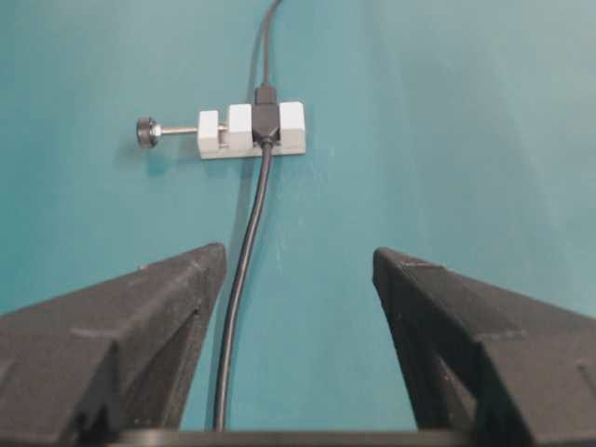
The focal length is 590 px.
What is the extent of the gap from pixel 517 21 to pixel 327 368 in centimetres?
31.2

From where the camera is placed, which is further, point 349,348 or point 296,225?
point 296,225

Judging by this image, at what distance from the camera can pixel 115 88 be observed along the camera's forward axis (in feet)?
1.354

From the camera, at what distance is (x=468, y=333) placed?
83mm

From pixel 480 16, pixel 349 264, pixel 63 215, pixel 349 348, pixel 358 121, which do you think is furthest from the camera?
pixel 480 16

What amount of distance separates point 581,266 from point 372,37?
8.80 inches

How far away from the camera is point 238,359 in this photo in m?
0.283

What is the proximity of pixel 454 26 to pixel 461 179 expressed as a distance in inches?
6.04

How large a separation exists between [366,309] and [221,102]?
18.0cm

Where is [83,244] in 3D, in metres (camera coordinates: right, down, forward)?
(-0.114, 0.013, 0.329)

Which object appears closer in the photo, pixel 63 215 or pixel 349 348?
pixel 349 348

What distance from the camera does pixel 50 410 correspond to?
64 millimetres

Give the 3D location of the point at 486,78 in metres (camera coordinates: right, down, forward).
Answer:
(0.135, -0.096, 0.402)

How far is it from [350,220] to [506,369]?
0.852ft

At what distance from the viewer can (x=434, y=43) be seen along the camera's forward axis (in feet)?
1.405

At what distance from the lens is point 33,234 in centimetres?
33.5

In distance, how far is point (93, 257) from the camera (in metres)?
0.323

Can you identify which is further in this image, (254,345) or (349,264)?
(349,264)

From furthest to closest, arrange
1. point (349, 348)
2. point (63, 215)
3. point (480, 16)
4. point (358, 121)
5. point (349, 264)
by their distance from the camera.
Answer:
point (480, 16), point (358, 121), point (63, 215), point (349, 264), point (349, 348)

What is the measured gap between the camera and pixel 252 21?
0.454 metres

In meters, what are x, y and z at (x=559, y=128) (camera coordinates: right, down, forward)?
(0.170, -0.058, 0.369)

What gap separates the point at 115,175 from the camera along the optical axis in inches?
14.19

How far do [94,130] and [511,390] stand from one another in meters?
0.361
